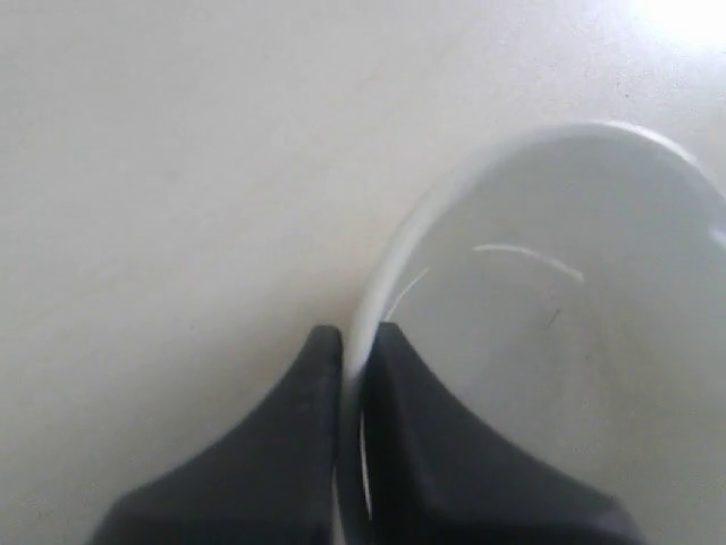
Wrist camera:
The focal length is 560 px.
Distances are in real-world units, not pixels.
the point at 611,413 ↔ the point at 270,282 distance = 11.8 centimeters
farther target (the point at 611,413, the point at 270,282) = the point at 611,413
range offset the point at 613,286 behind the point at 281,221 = 3.3 centimeters
